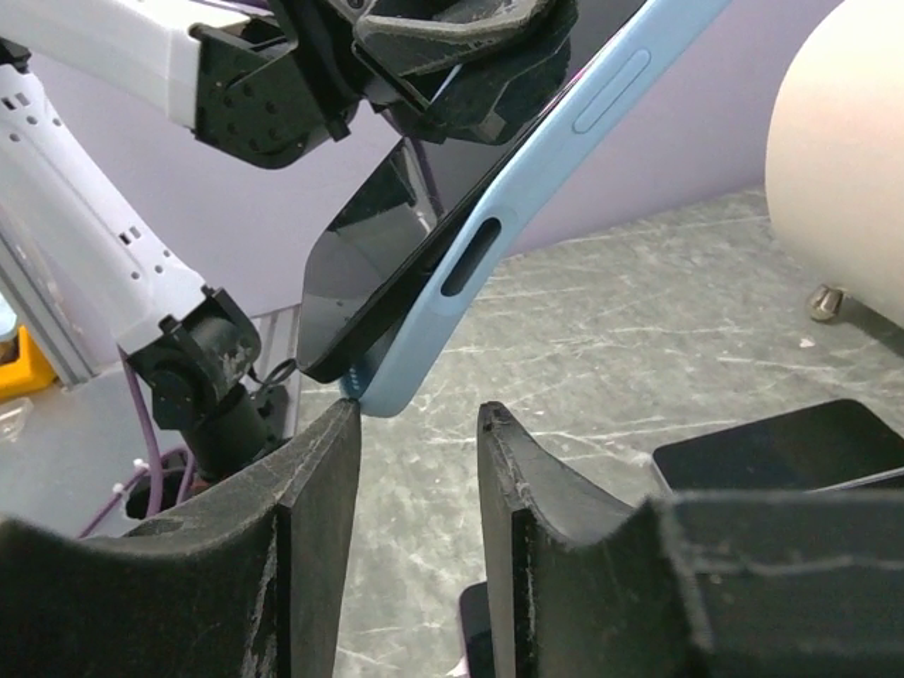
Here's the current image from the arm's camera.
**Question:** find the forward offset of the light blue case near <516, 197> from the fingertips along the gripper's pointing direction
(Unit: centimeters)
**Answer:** 1.5 cm

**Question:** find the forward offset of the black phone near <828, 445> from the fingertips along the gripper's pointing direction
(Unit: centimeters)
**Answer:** 11.5 cm

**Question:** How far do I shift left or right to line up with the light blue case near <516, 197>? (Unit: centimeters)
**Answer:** right by 1.9 cm

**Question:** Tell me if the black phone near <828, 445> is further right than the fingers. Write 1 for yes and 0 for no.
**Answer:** 1

